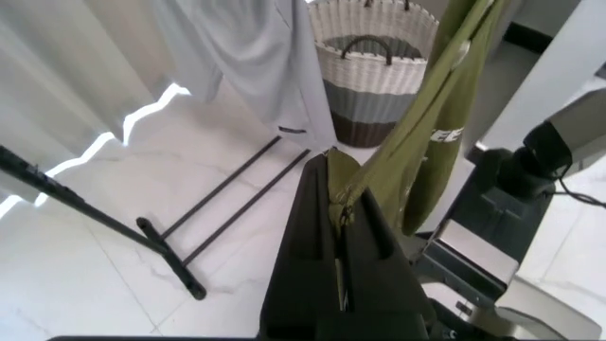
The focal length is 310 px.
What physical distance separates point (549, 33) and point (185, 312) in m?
1.951

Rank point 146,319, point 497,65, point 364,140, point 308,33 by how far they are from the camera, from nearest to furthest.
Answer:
point 308,33 < point 146,319 < point 364,140 < point 497,65

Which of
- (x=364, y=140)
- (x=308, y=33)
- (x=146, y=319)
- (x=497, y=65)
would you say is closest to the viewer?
(x=308, y=33)

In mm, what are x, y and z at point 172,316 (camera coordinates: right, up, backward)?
(-428, -478, -1014)

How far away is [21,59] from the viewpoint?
1.009 meters

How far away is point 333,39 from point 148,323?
47.71 inches

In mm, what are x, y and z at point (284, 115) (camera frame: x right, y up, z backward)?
(-48, 159, -853)

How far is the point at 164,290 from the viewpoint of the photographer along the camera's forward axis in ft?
3.481

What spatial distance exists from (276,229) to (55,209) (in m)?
0.918

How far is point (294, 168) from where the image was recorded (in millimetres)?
1267

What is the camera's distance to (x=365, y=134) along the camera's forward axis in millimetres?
1195

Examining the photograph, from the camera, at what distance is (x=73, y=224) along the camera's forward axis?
1205 mm

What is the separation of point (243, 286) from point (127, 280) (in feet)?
1.390

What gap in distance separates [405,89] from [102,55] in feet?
3.761

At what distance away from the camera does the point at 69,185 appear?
1.287m

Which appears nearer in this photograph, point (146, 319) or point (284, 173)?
point (146, 319)

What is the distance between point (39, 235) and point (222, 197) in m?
0.731

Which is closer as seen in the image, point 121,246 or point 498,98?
point 121,246

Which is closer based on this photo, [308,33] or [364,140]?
[308,33]

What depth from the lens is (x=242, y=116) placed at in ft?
4.691

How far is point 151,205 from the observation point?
48.49 inches

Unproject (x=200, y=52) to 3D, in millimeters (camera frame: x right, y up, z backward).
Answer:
(-295, 349, -890)

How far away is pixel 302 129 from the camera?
34.49 inches
